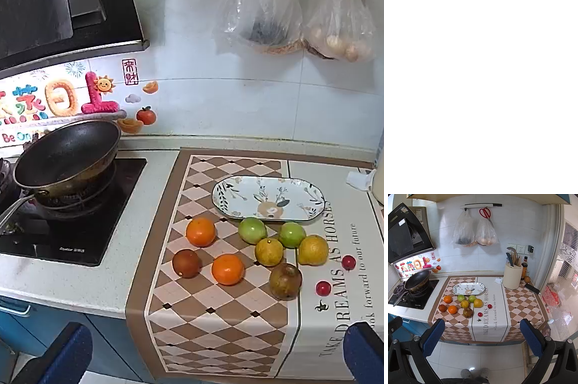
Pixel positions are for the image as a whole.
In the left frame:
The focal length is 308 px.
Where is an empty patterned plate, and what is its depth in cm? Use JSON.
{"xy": [269, 199], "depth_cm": 75.2}
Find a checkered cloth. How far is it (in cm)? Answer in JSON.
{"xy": [214, 324], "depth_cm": 55.0}
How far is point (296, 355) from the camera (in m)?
0.61
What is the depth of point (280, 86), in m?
0.76
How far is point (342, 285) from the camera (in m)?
0.58
